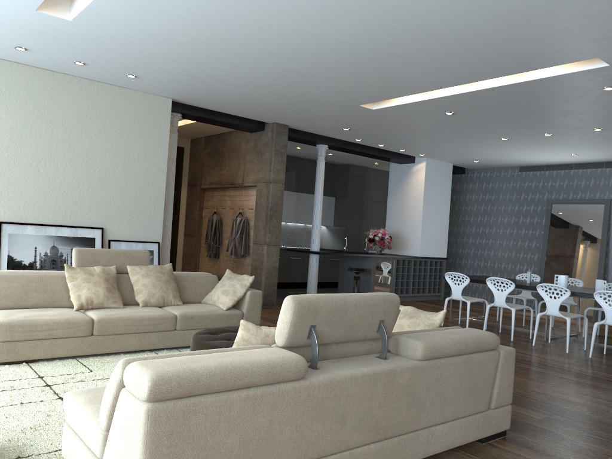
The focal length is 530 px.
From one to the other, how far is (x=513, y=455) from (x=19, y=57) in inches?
244

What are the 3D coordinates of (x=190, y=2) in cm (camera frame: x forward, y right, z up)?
(417, -91, 179)

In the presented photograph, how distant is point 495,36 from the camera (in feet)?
14.5

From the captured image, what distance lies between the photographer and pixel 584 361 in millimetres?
6134

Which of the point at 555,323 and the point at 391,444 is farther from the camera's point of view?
the point at 555,323

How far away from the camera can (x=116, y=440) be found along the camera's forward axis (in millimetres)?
2095

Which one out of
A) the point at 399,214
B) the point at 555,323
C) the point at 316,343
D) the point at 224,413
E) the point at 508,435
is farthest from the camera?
the point at 399,214

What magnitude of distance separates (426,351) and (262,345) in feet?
3.10

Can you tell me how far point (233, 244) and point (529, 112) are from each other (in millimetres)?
5089

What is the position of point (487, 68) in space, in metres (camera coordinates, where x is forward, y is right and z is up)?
(5.22, 1.79, 1.59)

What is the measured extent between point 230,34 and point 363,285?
6433 millimetres

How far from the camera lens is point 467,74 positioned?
5.45 metres

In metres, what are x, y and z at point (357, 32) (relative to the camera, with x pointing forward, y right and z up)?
(4.54, 0.44, 1.69)

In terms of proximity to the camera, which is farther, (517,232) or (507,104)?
(517,232)

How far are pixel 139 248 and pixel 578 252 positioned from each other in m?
8.06

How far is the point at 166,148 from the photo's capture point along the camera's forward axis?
7369 millimetres

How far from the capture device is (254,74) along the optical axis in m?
5.98

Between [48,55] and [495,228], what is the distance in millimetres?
9316

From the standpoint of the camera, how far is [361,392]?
260cm

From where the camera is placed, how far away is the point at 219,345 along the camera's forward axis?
4.01m

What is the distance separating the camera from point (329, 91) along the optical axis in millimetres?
6478

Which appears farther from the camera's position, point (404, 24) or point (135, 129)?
point (135, 129)

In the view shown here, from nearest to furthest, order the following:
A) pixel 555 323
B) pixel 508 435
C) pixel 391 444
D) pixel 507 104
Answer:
1. pixel 391 444
2. pixel 508 435
3. pixel 507 104
4. pixel 555 323
